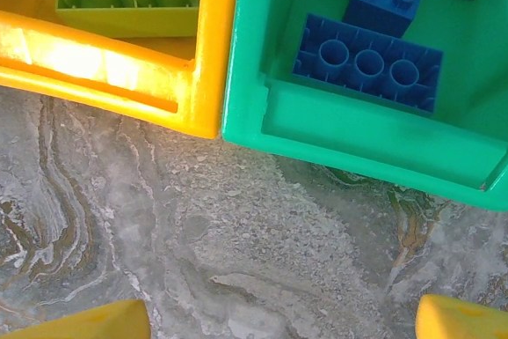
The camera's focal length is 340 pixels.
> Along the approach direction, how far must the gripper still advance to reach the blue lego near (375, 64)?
9.0 cm
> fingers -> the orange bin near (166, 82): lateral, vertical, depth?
left by 4.2 cm, up by 5.2 cm, forward by 6.0 cm
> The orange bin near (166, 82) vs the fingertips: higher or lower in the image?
higher
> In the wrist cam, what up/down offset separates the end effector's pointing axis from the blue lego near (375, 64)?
up by 5.5 cm
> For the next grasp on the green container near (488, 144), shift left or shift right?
right
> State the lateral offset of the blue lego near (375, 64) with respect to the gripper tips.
right by 4.2 cm
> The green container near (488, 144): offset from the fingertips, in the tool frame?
right by 7.4 cm, up by 3.2 cm, forward by 4.8 cm
